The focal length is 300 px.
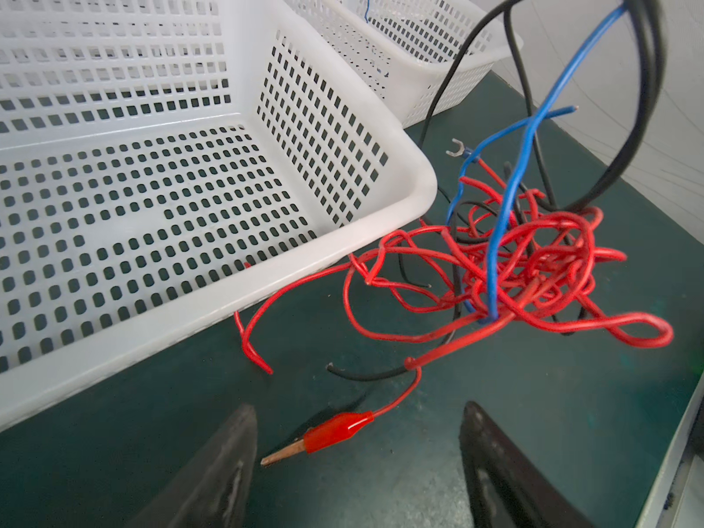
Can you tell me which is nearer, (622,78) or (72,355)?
(72,355)

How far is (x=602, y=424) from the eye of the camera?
0.813ft

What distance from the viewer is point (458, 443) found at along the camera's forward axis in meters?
0.212

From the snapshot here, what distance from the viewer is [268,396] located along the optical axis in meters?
0.197

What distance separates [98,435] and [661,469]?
0.404 metres

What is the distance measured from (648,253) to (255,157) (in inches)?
20.46

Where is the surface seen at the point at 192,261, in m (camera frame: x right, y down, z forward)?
(-0.121, -0.002, 0.225)

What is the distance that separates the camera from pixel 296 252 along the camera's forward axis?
13.6cm

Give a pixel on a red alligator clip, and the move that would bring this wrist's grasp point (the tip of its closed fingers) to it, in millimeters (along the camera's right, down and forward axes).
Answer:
(338,432), offset (-9, 50, 92)

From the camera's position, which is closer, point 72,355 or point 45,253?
point 72,355

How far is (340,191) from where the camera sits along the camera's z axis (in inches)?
9.82

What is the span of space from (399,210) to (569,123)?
62.7 centimetres

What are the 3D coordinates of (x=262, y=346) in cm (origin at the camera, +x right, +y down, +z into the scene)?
(-6.3, 5.4, 21.1)

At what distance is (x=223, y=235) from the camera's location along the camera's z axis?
0.243m

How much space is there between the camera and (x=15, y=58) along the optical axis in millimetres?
194

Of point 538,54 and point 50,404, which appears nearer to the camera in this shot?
point 50,404

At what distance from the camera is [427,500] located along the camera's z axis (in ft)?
0.622

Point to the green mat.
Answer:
(511, 434)

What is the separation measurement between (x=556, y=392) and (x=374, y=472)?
174mm
